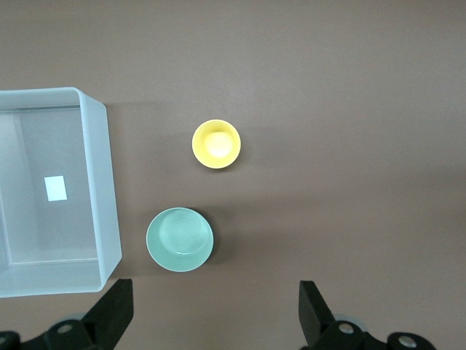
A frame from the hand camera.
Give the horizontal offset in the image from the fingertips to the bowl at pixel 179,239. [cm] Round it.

10 cm to the left, approximately.

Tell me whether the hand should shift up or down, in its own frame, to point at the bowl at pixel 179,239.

Shift down.

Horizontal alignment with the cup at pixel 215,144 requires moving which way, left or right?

Confirmed: left.

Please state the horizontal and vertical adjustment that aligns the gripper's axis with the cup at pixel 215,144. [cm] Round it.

You'd move 3 cm to the left and 9 cm up.

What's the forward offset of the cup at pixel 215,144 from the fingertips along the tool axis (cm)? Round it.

36 cm forward.

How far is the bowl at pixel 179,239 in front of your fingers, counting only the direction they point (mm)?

The bowl at pixel 179,239: 380 mm.

